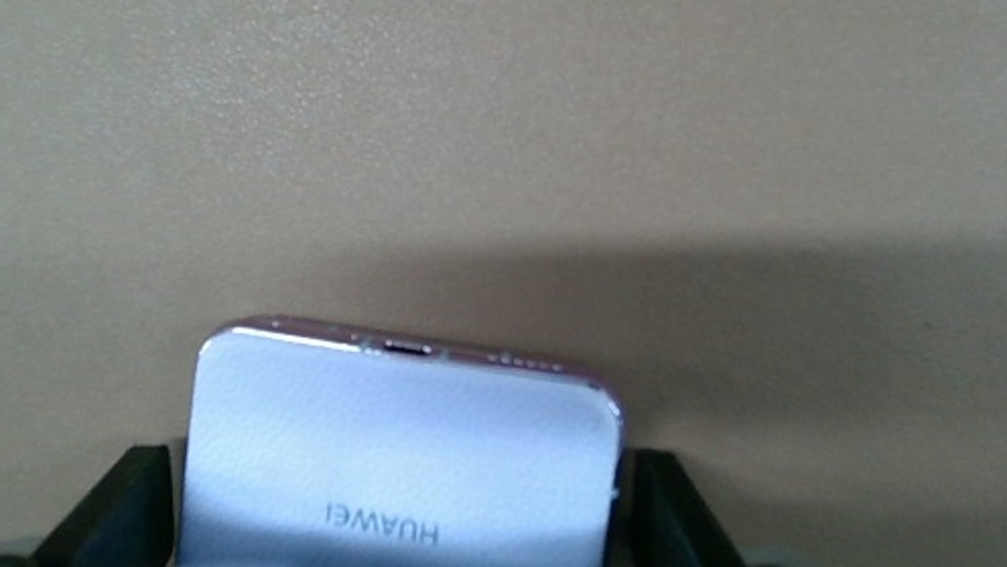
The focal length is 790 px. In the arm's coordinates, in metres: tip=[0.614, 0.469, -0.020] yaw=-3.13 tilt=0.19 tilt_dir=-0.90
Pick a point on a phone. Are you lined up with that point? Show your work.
Phone: at (396, 456)
Going straight down, the gripper lands at: (410, 470)
Error right in the picture ~ 0.004 m
Error up in the picture ~ 0.013 m
Picture right, in the arm's axes = (cos(yaw), sin(yaw)) = (cos(-3.13), sin(-3.13)) = (-1.000, -0.012)
Picture up, in the arm's axes = (-sin(yaw), cos(yaw)) = (0.012, -1.000)
Move = error right * picture right + error up * picture up = 0.004 * (-1.000, -0.012) + 0.013 * (0.012, -1.000) = (-0.004, -0.013) m
Target = tip + move = (0.614, 0.469) + (-0.004, -0.013) = (0.610, 0.456) m
Distance to move = sqrt((-0.004)**2 + (-0.013)**2) = 0.014 m
Lined up (within 0.02 m)? 0.014 < 0.02, so yes
